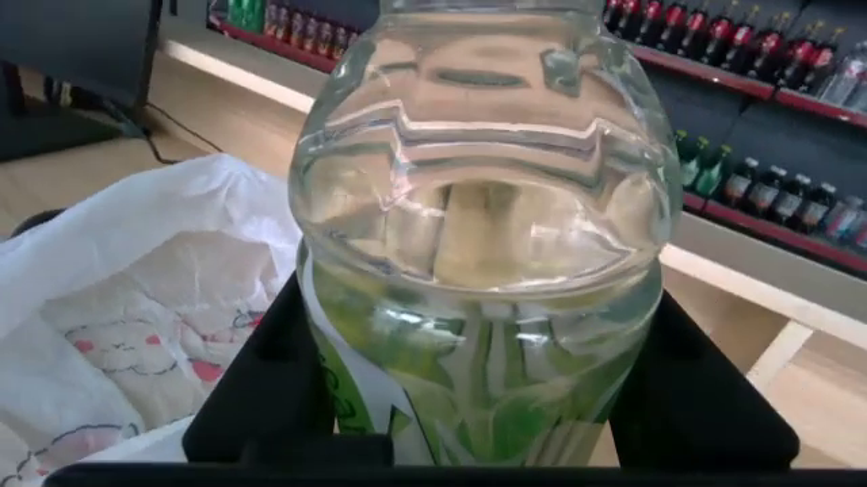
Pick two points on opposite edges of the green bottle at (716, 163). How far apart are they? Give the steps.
Physical size ≈ 18.7 cm
Endpoints: (702, 195), (725, 145)
Size in the image = √((725 − 702)² + (195 − 145)²) = 55 px
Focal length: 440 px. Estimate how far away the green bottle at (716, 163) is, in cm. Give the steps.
Depth = focal length × physical size / size in the image = 440 × 18.7 / 55 = 149.6 cm
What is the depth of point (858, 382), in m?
0.42
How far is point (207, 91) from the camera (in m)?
0.64
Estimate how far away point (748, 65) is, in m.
1.42
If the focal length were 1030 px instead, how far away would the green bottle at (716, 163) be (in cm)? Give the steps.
Depth = focal length × physical size / size in the image = 1030 × 18.7 / 55 = 350.2 cm
